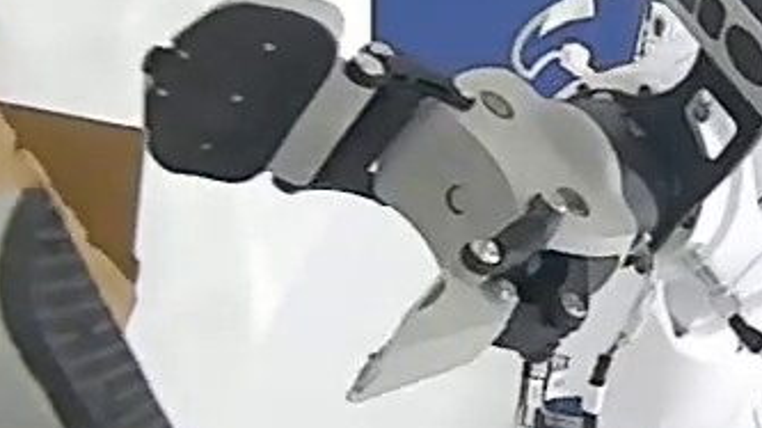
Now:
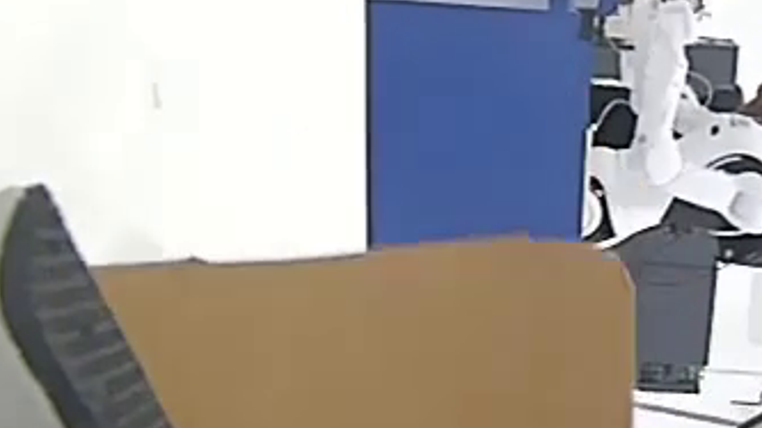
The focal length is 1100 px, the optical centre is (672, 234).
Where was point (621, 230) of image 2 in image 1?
out of view
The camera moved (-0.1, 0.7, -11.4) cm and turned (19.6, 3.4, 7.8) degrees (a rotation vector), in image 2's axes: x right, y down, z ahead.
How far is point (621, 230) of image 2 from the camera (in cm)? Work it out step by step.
Match in image 1: out of view, so can't triangulate
Depth by eye ≈ 275.4 cm
